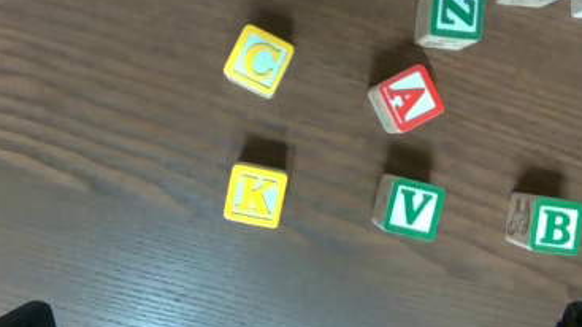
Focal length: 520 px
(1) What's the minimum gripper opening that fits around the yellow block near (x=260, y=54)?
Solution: 29 millimeters
